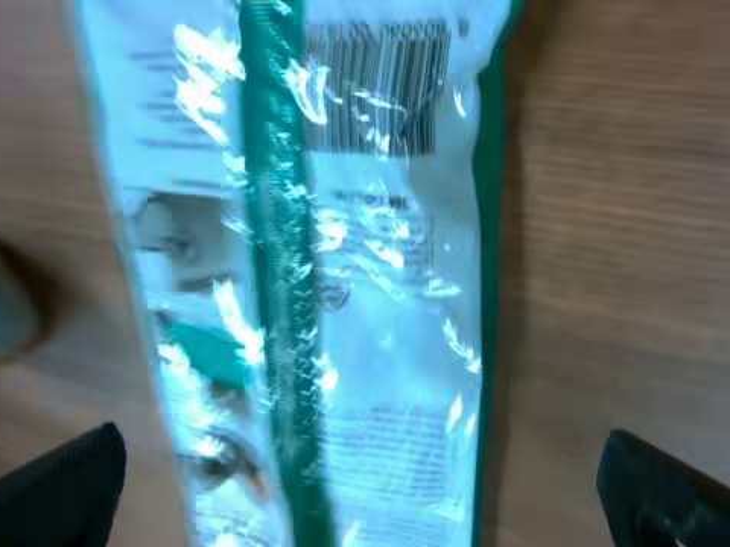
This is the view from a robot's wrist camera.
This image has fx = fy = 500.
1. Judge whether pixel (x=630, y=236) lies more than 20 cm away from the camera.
no
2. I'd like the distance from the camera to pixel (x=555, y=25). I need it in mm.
roughly 124 mm
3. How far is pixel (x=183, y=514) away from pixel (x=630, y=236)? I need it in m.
roughly 0.240 m
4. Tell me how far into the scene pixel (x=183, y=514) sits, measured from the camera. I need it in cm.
roughly 24.8 cm
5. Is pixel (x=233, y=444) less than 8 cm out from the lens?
no
